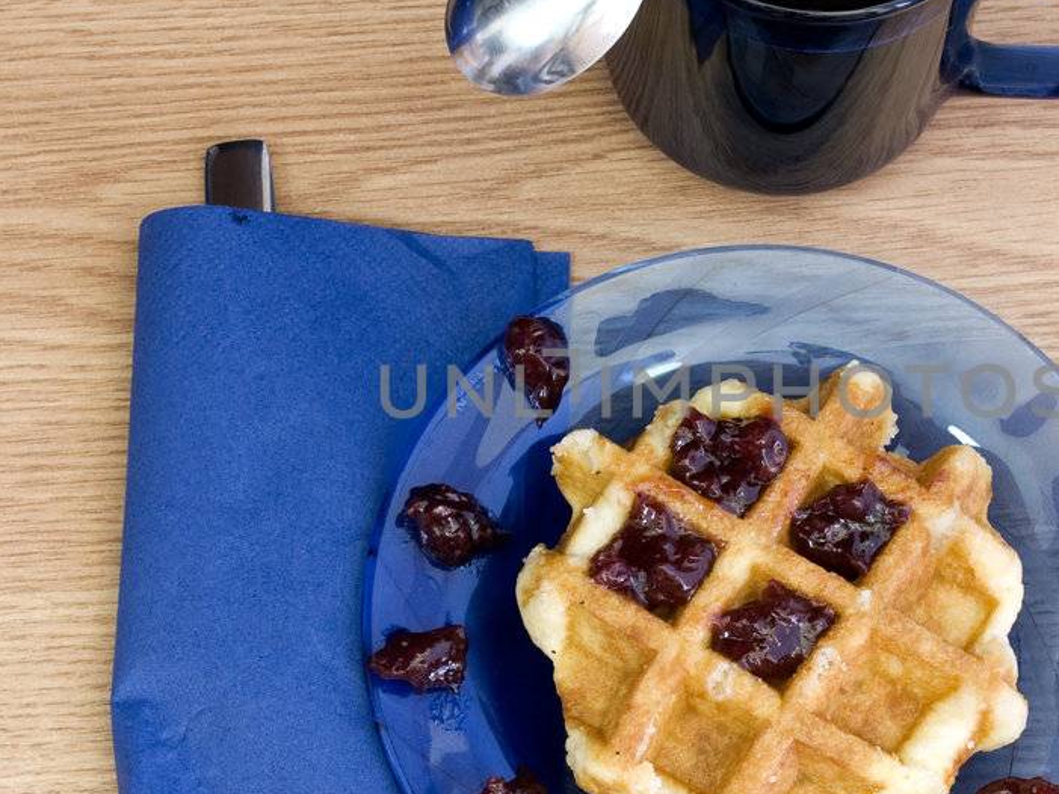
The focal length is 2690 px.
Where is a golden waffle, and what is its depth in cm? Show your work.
Location: (854, 681)
Edge pixels: (540, 646), (1018, 609)
Span in the image = sqrt((1018 - 540)**2 + (646 - 609)**2) = 479 px
Real span ~ 9.1 cm
Depth = focal length * real span / span in the image = 2690 * 9.1 / 479 = 51.1 cm
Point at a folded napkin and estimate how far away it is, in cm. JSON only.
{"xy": [278, 681], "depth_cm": 50.9}
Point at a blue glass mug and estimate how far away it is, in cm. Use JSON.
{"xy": [867, 55], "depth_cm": 48.8}
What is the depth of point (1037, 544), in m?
0.527
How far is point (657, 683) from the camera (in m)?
0.504
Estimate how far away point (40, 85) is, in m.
0.556
